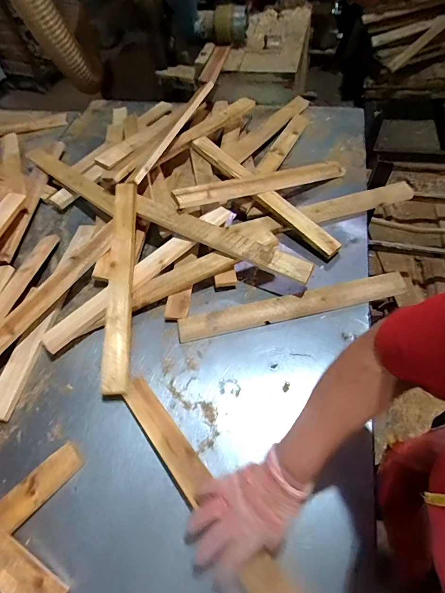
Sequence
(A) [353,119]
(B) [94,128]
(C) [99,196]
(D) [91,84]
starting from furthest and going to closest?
(D) [91,84], (B) [94,128], (A) [353,119], (C) [99,196]

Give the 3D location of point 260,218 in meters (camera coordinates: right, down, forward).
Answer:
(0.098, -0.205, 0.896)

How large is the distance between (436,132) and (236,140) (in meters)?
1.975

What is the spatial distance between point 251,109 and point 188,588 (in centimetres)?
127.0

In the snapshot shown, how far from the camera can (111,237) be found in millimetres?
789

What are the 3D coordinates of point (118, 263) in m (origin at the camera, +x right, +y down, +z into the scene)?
(-0.233, -0.073, 0.764)

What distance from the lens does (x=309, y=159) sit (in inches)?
43.32

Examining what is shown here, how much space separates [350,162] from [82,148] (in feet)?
2.968

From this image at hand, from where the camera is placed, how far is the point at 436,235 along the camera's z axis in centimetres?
121.3

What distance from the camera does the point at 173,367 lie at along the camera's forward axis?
697 millimetres

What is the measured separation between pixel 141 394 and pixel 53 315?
29.7cm

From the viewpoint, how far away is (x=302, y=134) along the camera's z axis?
1154mm

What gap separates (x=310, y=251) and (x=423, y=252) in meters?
0.508

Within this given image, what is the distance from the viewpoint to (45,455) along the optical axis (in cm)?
61.3

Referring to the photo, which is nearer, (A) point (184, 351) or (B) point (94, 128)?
(A) point (184, 351)

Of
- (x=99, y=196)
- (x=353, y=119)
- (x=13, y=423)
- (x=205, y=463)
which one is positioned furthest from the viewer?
(x=353, y=119)

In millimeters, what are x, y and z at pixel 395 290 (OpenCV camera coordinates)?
(382, -14, 755)

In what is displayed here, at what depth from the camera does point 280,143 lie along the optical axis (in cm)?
109.3

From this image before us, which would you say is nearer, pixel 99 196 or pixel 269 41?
pixel 99 196

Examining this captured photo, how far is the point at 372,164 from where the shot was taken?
77.60 inches

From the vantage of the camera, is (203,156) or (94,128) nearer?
(203,156)

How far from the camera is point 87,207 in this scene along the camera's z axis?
1006 millimetres

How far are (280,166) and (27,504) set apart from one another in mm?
1020
